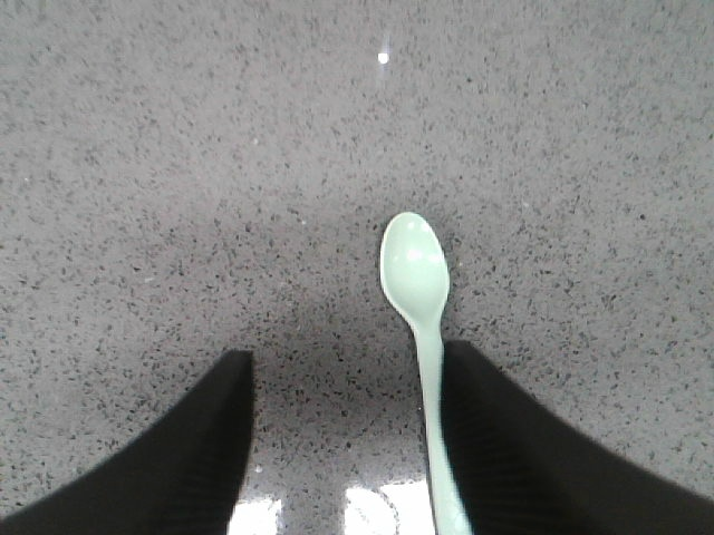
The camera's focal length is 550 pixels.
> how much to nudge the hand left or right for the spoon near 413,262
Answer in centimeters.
3.5cm to the right, approximately.
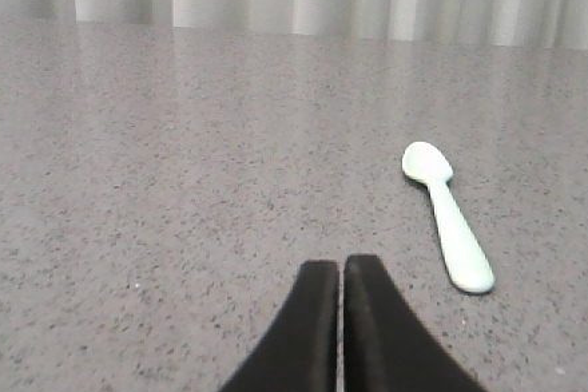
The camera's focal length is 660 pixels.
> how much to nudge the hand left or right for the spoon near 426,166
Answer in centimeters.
6.4cm to the right, approximately.
